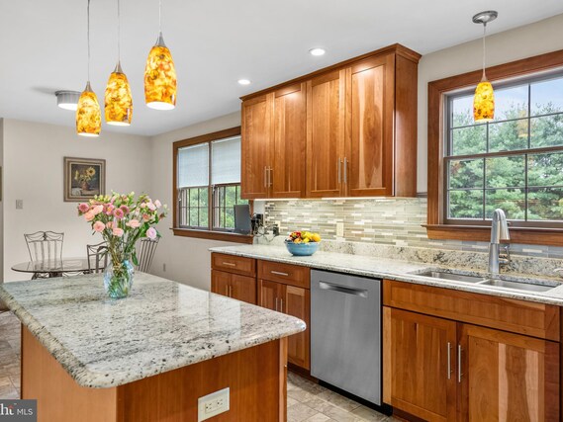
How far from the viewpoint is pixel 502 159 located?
266 centimetres

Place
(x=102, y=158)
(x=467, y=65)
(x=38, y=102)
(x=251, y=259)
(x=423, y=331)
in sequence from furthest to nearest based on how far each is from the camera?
(x=102, y=158) > (x=38, y=102) > (x=251, y=259) > (x=467, y=65) > (x=423, y=331)

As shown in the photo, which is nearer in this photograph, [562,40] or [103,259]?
[562,40]

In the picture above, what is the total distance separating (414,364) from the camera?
2.36m

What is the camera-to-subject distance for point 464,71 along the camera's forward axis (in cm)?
278

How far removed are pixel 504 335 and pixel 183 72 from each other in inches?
123

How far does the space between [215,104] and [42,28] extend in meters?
2.09

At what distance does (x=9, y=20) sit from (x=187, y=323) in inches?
95.6

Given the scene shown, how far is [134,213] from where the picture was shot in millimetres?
1805

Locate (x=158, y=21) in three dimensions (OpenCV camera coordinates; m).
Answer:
(-0.79, -1.22, 2.52)

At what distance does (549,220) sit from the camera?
2.44 metres

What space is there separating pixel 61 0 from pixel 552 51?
9.63ft

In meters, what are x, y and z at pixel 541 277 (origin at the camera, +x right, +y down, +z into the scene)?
(1.58, 0.40, 2.36)

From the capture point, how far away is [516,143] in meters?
2.60

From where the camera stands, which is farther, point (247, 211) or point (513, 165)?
point (247, 211)

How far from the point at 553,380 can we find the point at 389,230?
5.10ft

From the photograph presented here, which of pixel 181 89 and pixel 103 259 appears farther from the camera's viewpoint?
pixel 103 259

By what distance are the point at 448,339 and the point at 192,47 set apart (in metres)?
2.63

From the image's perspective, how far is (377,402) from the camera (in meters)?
2.54

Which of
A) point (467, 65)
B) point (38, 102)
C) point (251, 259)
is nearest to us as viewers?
point (467, 65)

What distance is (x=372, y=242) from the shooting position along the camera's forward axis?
3331mm

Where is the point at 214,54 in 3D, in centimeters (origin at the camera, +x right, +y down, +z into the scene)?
(-53, -122, 308)

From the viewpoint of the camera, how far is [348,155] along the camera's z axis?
309 centimetres
